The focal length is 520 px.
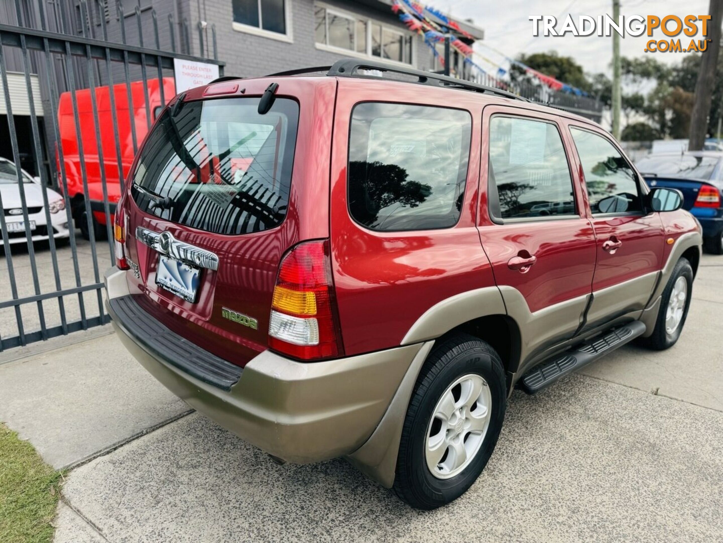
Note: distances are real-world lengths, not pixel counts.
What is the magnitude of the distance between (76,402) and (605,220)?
339 centimetres

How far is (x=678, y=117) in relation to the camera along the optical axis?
5059cm

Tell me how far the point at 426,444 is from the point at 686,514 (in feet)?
4.02

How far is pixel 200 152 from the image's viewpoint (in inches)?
89.5

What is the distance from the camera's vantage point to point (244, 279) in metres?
1.90

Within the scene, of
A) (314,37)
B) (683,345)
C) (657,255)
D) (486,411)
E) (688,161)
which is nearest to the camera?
(486,411)

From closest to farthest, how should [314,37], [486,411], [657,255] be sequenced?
[486,411], [657,255], [314,37]

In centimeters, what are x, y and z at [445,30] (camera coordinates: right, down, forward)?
(228, -651, 1402)

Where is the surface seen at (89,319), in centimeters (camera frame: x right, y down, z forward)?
(-230, 41, 438)

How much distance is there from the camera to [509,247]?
238 cm

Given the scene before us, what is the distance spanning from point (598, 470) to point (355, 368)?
1567 millimetres

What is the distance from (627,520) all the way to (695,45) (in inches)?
567

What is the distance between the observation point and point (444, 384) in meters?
2.10

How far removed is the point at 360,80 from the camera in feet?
6.57

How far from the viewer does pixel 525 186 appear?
261 centimetres

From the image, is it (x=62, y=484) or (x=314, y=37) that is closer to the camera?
(x=62, y=484)

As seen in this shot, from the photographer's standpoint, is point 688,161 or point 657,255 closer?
point 657,255

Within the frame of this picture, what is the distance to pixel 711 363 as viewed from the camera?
395cm

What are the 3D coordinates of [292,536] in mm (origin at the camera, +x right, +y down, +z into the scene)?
(-284, 1087, 2131)

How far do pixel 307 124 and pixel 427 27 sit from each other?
37.0 feet

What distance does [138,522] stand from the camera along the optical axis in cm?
219

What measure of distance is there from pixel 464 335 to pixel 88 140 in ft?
26.1

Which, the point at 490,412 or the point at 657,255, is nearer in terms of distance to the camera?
the point at 490,412
